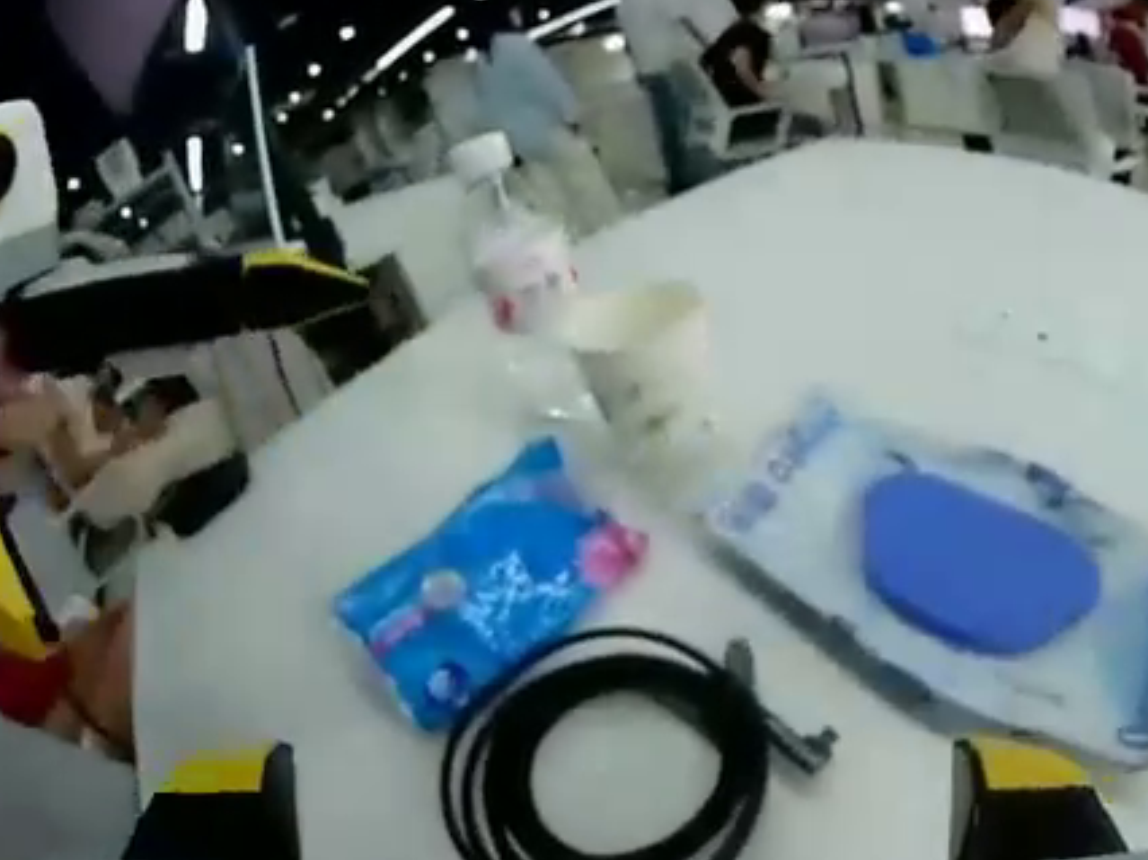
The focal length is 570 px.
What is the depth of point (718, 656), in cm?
20.5
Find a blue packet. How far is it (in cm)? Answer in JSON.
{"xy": [507, 572], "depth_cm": 23.9}
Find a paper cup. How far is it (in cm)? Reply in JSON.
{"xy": [650, 389], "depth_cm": 24.8}
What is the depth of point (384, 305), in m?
1.719
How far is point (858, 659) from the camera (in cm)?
18.6
